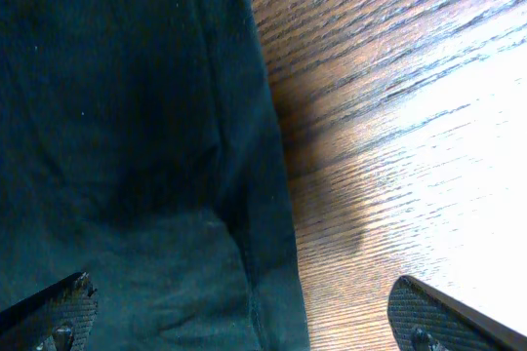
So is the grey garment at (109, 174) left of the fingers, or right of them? left
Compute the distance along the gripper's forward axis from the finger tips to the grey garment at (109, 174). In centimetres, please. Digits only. 2.8
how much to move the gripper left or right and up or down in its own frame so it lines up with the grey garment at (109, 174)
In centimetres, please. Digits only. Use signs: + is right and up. -4.6, 2.6
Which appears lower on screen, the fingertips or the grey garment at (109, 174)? the fingertips
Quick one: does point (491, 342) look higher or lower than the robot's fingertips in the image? lower
